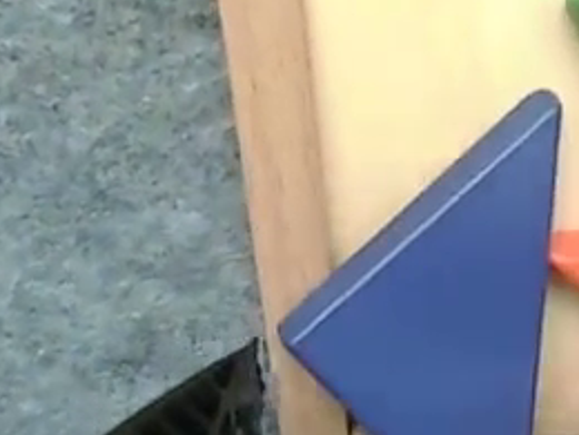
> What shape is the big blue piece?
A triangle with rounded corners
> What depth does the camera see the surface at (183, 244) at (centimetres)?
14.3
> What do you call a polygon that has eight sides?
An octagon
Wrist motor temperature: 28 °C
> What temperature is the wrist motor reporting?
The wrist motor is reporting 28 °C.
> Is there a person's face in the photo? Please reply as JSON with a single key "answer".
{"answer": "no"}
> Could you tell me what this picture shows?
A blue block rests partly on the wooden edge of a pale tray or board, with a speckled grey surface to the left and bits of orange and green at the right edge.
